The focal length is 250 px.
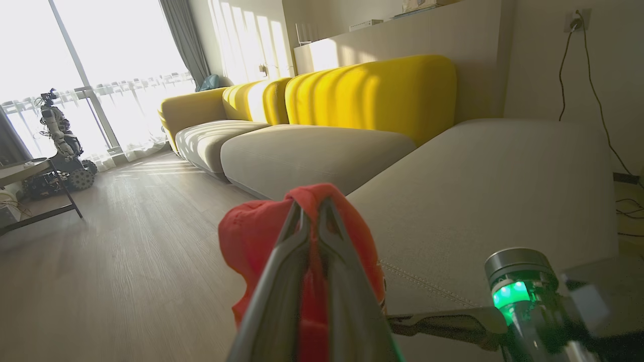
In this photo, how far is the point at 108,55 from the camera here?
289.6 centimetres

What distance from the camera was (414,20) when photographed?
1.35m

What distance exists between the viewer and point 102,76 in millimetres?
2905

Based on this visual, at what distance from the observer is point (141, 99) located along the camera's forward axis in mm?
3196

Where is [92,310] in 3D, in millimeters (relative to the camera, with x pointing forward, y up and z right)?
(936, -551, -912)

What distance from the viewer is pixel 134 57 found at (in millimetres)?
3058

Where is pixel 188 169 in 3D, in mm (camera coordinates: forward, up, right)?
(2455, 36, -1316)

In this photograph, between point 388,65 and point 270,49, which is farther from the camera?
point 270,49

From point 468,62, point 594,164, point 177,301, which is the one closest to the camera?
point 594,164

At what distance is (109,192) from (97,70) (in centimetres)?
172.8

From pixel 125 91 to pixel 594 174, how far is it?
4177mm

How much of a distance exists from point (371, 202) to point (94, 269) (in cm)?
144.3

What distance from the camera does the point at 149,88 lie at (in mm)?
3219

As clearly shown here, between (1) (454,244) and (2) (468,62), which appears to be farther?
(2) (468,62)

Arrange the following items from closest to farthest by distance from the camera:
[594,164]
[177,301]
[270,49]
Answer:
1. [594,164]
2. [177,301]
3. [270,49]

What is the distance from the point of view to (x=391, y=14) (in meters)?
1.72

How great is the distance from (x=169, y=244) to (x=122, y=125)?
8.971ft

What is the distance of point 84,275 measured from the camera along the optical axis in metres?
1.15

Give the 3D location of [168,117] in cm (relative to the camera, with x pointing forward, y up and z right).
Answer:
(260.7, 59.4, -162.5)

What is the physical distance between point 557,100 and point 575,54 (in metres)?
0.21

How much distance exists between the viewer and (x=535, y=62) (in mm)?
1184

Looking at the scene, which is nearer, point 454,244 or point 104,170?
point 454,244

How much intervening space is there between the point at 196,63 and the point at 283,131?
2819 mm
